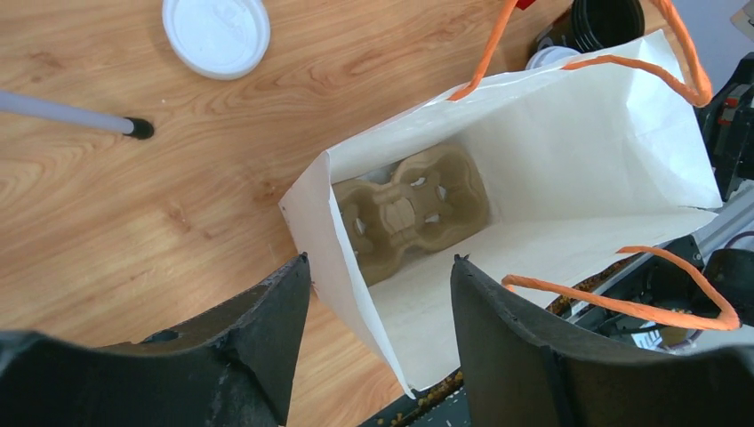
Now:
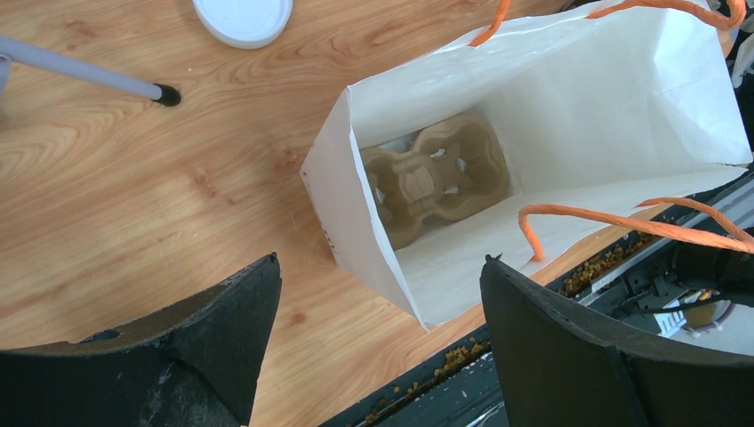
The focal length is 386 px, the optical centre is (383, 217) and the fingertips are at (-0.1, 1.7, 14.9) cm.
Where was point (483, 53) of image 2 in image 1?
[462, 103]
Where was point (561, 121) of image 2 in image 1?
[539, 156]
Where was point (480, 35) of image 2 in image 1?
[459, 90]
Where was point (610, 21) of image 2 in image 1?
[585, 71]
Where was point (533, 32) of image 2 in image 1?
[511, 84]
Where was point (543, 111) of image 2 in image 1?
[522, 146]
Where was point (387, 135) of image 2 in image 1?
[367, 168]
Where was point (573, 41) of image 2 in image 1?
[549, 84]
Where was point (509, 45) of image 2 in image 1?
[488, 95]
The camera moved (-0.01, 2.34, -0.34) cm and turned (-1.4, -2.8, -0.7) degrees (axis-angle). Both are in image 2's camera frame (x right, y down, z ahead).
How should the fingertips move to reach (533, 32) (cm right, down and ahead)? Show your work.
In image 1: (511, 84)
Lens distortion: small
Without the rotation = (511, 84) rotated by (1.4, 2.8, 0.7) degrees = (535, 73)
Parallax in y = 73 - 32 = 41 px
Pixels from centre = 73 - 217 = -144 px
Depth = (focal length × move down - pixels from centre × move ahead) / parallax = (386 × 2.34 - (-144) × (-0.34)) / 41 = (903.24 - 48.96) / 41 = 854.28 / 41 = 20.8 cm
Right of the camera = (x - centre x) × depth / focal length = (533 - 383) × 20.8 / 386 = 8.1 cm
Down from the camera = (y - centre y) × depth / focal length = (32 - 217) × 20.8 / 386 = -10.0 cm
From the fingertips = (right, down, depth) - fingertips = (8.1, -10.0, 20.8) - (-0.1, 1.7, 14.9) = (8.2, -11.7, 5.9) cm
Between the fingers? no
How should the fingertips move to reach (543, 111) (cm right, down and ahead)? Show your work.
In image 1: (522, 146)
Lens distortion: small
Without the rotation = (522, 146) rotated by (1.4, 2.8, 0.7) degrees = (545, 137)
Parallax in y = 137 - 111 = 26 px
Pixels from centre = 137 - 217 = -80 px
Depth = (focal length × move down - pixels from centre × move ahead) / parallax = (386 × 2.34 - (-80) × (-0.34)) / 26 = (903.24 - 27.2) / 26 = 876.04 / 26 = 33.7 cm
Right of the camera = (x - centre x) × depth / focal length = (543 - 383) × 33.7 / 386 = 14.0 cm
Down from the camera = (y - centre y) × depth / focal length = (111 - 217) × 33.7 / 386 = -9.3 cm
From the fingertips = (right, down, depth) - fingertips = (14.0, -9.3, 33.7) - (-0.1, 1.7, 14.9) = (14.1, -11.0, 18.8) cm
Between the fingers? no
